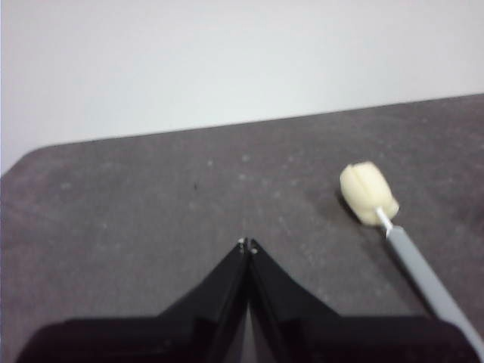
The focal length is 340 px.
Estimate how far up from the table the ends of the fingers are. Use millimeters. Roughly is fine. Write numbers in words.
one hundred seventy millimetres
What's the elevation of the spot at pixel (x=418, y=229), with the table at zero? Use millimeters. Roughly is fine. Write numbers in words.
zero millimetres
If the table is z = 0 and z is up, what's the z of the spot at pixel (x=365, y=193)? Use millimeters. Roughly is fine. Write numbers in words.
thirty-nine millimetres
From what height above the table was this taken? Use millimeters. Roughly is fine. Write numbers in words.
two hundred fifty-seven millimetres
